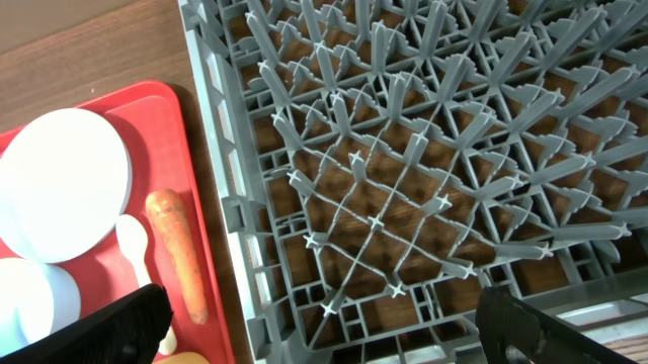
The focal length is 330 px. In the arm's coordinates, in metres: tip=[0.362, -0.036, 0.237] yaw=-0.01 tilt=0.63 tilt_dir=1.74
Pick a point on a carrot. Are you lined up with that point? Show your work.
Carrot: at (165, 206)
Where the gripper would land if it went straight down: (353, 262)
Gap right in the picture ≈ -0.192 m
Gap up in the picture ≈ 0.055 m
Picture right, in the arm's axes = (cos(yaw), sin(yaw)) = (cos(-0.01), sin(-0.01)) = (1.000, -0.010)
Picture up, in the arm's axes = (-sin(yaw), cos(yaw)) = (0.010, 1.000)
Move = gap right × picture right + gap up × picture up = -0.192 × (1.000, -0.010) + 0.055 × (0.010, 1.000) = (-0.191, 0.057) m
Target = tip + move = (0.362, -0.036) + (-0.191, 0.057) = (0.171, 0.021) m
Length of the move = √((-0.191)² + 0.057²) = 0.199 m
Lined up (within 0.02 m)? 0.199 ≥ 0.02, so no
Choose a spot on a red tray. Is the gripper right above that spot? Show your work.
Red tray: at (140, 107)
Where the gripper would land if it went straight down: (353, 262)
Gap right in the picture ≈ -0.261 m
Gap up in the picture ≈ 0.182 m
Picture right, in the arm's axes = (cos(yaw), sin(yaw)) = (cos(-0.01), sin(-0.01)) = (1.000, -0.010)
Picture up, in the arm's axes = (-sin(yaw), cos(yaw)) = (0.010, 1.000)
Move = gap right × picture right + gap up × picture up = -0.261 × (1.000, -0.010) + 0.182 × (0.010, 1.000) = (-0.259, 0.185) m
Target = tip + move = (0.362, -0.036) + (-0.259, 0.185) = (0.103, 0.149) m
Length of the move = √((-0.259)² + 0.185²) = 0.318 m
Lined up (within 0.02 m)? 0.318 ≥ 0.02, so no
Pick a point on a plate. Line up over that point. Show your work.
Plate: at (66, 173)
Where the gripper would land if it went straight down: (353, 262)
Gap right in the picture ≈ -0.353 m
Gap up in the picture ≈ 0.101 m
Picture right, in the arm's axes = (cos(yaw), sin(yaw)) = (cos(-0.01), sin(-0.01)) = (1.000, -0.010)
Picture up, in the arm's axes = (-sin(yaw), cos(yaw)) = (0.010, 1.000)
Move = gap right × picture right + gap up × picture up = -0.353 × (1.000, -0.010) + 0.101 × (0.010, 1.000) = (-0.352, 0.105) m
Target = tip + move = (0.362, -0.036) + (-0.352, 0.105) = (0.010, 0.069) m
Length of the move = √((-0.352)² + 0.105²) = 0.367 m
Already lined up (within 0.02 m)? 0.367 ≥ 0.02, so no
